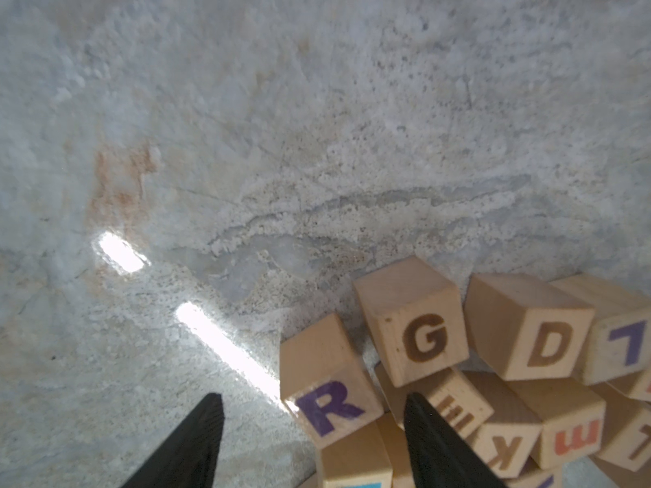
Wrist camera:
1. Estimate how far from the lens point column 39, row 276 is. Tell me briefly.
9.6 cm or so.
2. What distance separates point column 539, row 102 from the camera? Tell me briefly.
Roughly 10.9 cm.
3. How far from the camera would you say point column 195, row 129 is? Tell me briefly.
9.2 cm from the camera.
